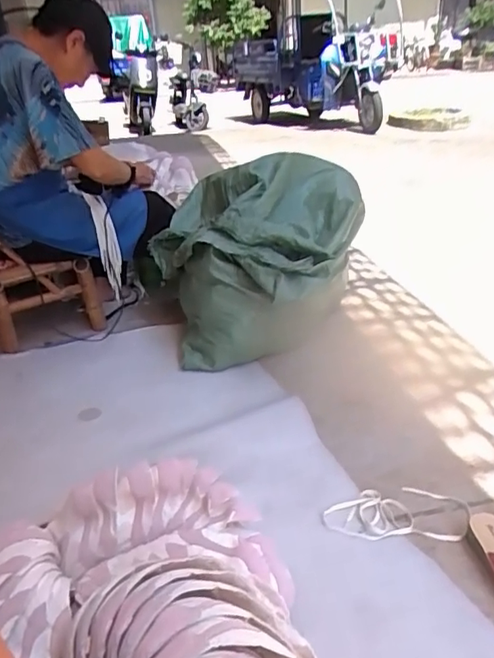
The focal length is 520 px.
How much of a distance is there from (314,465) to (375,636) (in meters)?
0.32

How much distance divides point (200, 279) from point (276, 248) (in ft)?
0.67

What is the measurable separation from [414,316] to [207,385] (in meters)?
0.68

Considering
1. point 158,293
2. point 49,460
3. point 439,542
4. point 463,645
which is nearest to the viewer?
point 463,645

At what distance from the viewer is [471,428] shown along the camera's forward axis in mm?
1119

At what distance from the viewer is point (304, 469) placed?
1.00 metres

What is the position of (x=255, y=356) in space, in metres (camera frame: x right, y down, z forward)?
(0.022, 0.070, 1.315)

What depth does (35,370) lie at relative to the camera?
4.531 feet

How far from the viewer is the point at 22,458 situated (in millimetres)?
1117

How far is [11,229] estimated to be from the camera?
1.28m

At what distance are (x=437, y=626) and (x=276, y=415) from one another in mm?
489

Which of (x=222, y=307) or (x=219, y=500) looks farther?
(x=222, y=307)

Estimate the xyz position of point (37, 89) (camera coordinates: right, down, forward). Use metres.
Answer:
(-0.458, -0.523, 1.137)

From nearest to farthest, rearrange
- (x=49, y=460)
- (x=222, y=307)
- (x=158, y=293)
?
(x=49, y=460), (x=222, y=307), (x=158, y=293)

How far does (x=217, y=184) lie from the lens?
4.648ft

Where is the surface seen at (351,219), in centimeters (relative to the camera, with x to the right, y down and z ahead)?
(26.9, -28.4, 134.5)

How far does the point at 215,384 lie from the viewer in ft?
4.32

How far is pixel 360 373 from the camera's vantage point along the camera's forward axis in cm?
123.6

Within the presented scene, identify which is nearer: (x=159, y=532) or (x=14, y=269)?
(x=159, y=532)

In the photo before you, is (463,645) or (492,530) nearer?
(463,645)

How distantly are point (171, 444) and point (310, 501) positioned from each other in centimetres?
30.3

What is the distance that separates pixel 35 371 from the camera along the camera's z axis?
1378 millimetres

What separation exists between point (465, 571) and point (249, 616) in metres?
0.47
